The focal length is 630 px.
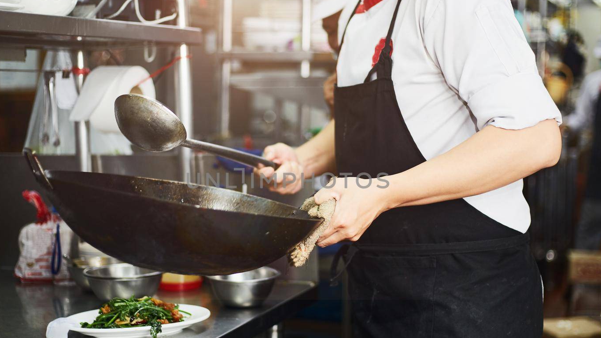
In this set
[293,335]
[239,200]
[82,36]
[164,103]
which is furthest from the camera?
[293,335]

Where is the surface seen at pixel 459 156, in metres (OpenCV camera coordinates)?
(0.26, -0.02, 1.03)

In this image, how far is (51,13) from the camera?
135 cm

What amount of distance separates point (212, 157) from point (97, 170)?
1.13 ft

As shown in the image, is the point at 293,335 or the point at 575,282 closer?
the point at 293,335

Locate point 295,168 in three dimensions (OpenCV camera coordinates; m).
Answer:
(-0.01, 0.00, 1.51)

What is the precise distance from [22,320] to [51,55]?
87 centimetres

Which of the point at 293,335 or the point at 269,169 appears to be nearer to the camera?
the point at 269,169

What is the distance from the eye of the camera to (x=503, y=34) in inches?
41.2

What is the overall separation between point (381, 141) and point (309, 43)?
2.45 metres

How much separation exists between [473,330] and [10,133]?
13.8ft

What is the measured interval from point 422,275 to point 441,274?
0.04 m

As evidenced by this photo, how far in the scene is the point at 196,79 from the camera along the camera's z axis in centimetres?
422

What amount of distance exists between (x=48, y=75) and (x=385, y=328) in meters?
1.16

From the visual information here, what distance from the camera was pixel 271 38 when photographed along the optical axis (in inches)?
144

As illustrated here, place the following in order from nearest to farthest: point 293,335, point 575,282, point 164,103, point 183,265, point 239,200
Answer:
point 183,265
point 239,200
point 164,103
point 293,335
point 575,282

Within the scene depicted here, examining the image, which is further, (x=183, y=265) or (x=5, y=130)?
(x=5, y=130)

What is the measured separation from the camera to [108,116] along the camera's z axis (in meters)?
1.59

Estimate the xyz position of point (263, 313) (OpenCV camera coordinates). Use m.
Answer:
(-0.08, 0.33, 1.43)

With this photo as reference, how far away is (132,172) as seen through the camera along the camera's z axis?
1941 millimetres

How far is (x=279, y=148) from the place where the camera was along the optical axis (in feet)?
4.94

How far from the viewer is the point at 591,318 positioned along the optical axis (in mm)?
2619

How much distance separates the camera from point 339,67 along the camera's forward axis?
1386 millimetres
